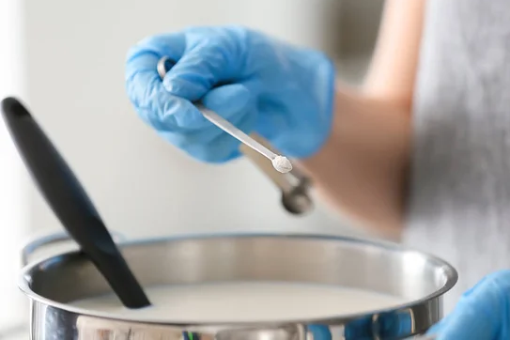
Give the 3D distance separating point [138, 96] and the blue latex glove seen at [233, 90]. [cm] Reply in plain English. Close to 5.9cm.
Please report the distance between the lens and the blue latex glove seen at [233, 90]. [cm] Reply in plain English. About 70.9cm from the camera.
How far away from the viewer does point [436, 22] sit, in cm? Reply in plain English. Somewhere near 85.3cm.
Does the gap between the lens and point [390, 184] exceed 210cm? No.
